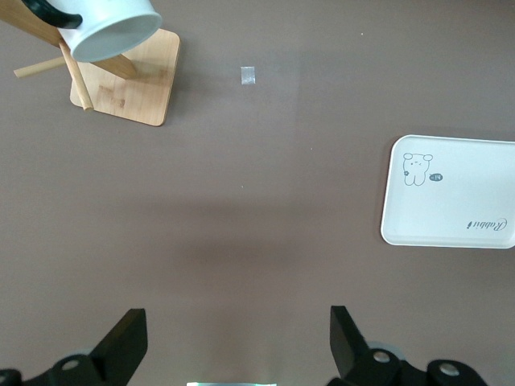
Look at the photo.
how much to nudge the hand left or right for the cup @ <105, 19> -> left 123 millimeters
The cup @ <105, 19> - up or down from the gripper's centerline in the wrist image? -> up
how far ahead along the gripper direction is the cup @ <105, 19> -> 119 millimeters
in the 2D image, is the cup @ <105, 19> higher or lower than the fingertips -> higher
